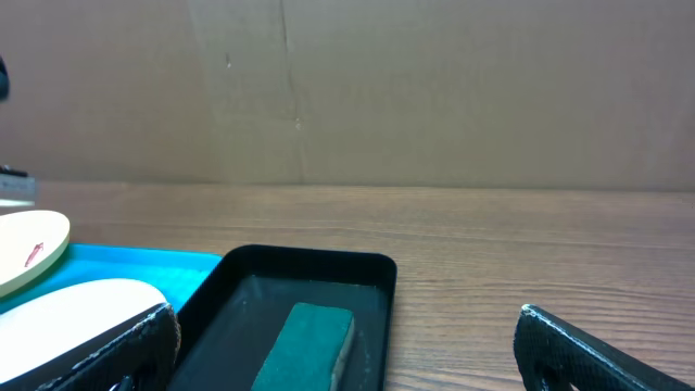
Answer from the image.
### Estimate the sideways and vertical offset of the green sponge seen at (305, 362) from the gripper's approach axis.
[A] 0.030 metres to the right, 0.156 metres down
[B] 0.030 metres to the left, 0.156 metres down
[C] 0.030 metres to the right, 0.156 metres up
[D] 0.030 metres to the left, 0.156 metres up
B

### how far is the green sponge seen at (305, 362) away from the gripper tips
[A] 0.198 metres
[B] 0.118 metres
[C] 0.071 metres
A

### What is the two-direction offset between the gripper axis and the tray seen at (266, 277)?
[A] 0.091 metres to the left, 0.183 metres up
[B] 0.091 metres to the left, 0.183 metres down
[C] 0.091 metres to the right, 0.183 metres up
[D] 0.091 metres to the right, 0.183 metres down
B

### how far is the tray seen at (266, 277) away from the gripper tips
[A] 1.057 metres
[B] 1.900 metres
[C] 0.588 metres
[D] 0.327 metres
D

